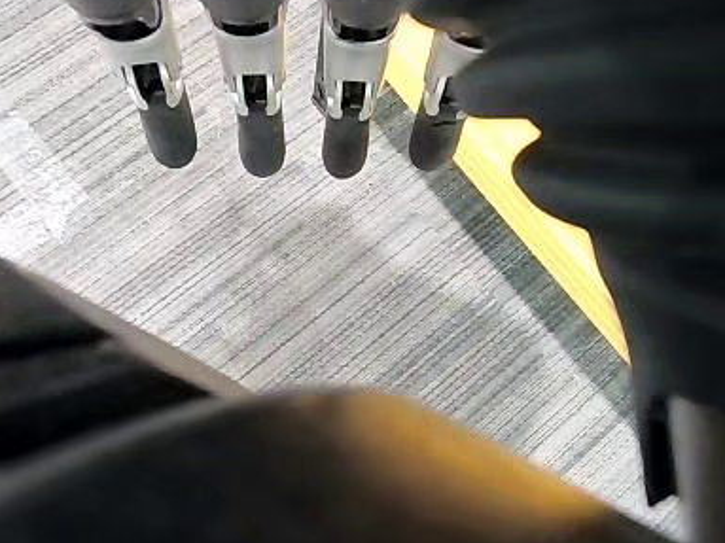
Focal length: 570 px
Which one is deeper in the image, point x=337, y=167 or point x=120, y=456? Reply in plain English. Point x=337, y=167 lies farther out.
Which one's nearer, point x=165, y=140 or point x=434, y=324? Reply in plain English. Point x=165, y=140 is the nearer one.
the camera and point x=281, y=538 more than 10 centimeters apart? No.
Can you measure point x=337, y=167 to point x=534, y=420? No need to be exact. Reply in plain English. Somewhere around 50 centimeters.
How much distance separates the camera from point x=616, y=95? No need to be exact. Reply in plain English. Roughly 6 centimeters.
